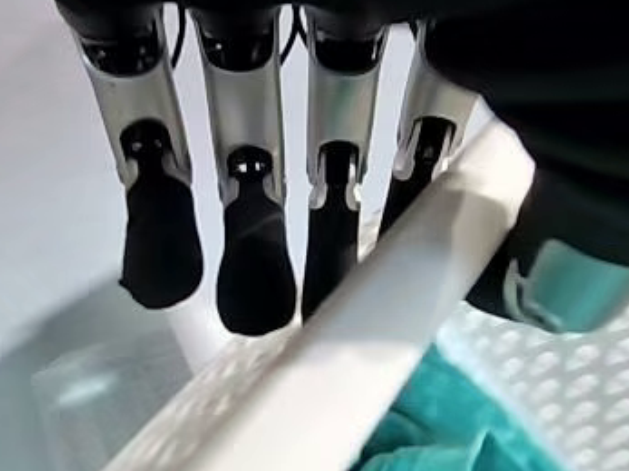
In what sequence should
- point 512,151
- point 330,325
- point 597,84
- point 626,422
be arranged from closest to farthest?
point 597,84 < point 330,325 < point 512,151 < point 626,422

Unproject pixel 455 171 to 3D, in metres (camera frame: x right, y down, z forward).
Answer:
(0.027, -0.012, 0.107)

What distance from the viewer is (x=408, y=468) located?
0.118m

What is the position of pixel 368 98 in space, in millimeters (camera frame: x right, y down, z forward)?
(12, -30, 124)

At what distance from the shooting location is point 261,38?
0.358ft

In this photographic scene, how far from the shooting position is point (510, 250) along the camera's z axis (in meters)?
0.097

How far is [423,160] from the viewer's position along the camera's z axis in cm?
12.2

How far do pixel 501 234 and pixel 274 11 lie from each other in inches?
2.31

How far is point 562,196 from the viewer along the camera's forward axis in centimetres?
8.1

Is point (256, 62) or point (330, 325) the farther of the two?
point (256, 62)

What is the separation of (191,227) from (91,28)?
4.5cm

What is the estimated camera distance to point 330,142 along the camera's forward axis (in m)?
0.133

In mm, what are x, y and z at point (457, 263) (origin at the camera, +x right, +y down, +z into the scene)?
(24, 5, 96)

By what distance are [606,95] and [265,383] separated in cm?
5.7

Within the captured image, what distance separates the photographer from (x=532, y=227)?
90mm

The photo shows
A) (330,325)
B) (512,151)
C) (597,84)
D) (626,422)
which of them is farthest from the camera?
(626,422)

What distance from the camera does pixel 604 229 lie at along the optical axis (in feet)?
0.266

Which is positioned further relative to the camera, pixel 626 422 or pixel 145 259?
pixel 626 422

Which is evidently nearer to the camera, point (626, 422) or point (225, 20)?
point (225, 20)

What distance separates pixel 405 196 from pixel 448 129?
0.017 meters

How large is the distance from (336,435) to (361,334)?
0.053 ft

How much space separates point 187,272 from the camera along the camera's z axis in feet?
0.410
